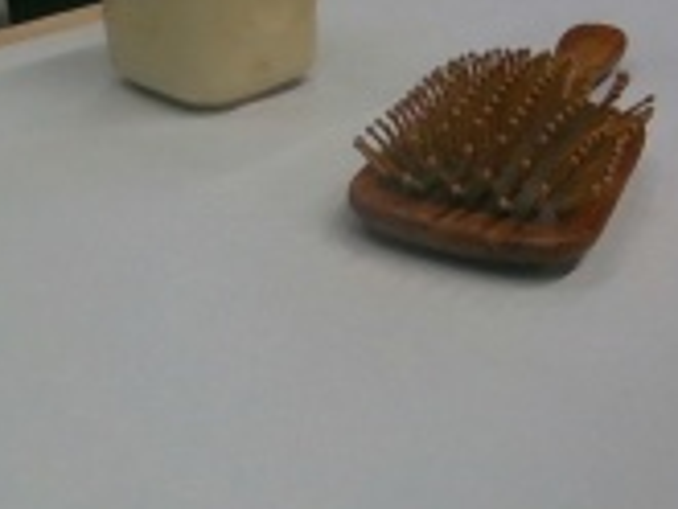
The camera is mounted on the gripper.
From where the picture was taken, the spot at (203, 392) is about 9 in away.
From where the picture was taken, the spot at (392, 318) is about 11 in away.
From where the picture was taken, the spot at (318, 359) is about 10 in away.
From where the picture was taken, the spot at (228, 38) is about 16 in away.
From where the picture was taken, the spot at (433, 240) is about 12 in away.
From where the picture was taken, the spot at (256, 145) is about 15 in away.
